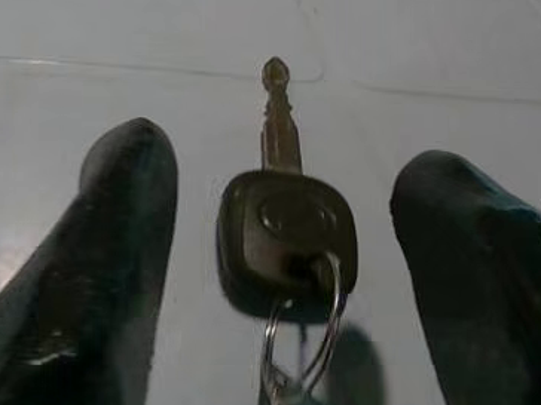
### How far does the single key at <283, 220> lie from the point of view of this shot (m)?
0.131 meters from the camera.

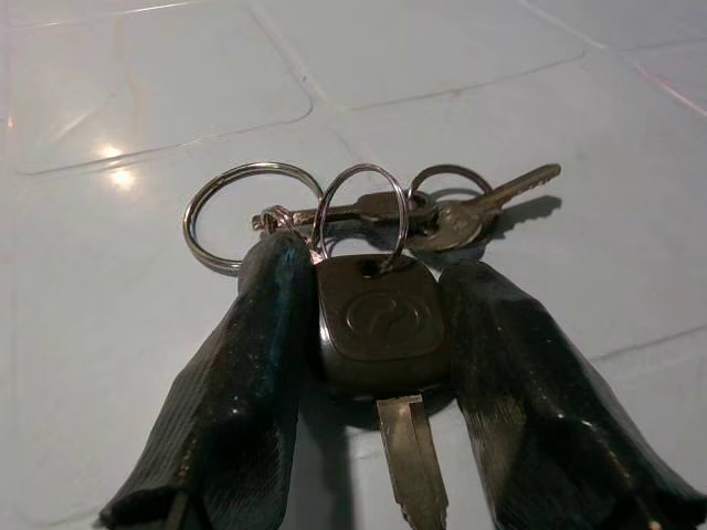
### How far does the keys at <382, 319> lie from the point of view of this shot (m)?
0.095 meters from the camera.

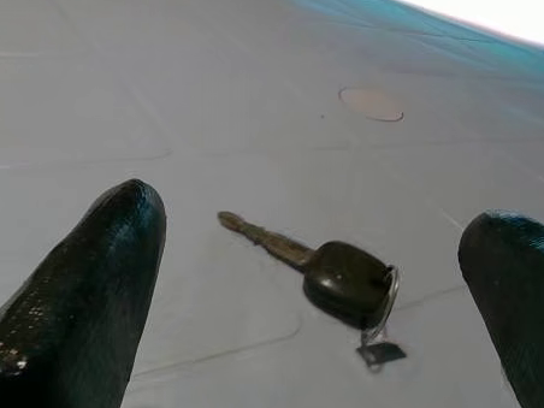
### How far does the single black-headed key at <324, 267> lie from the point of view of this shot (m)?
0.186 meters from the camera.

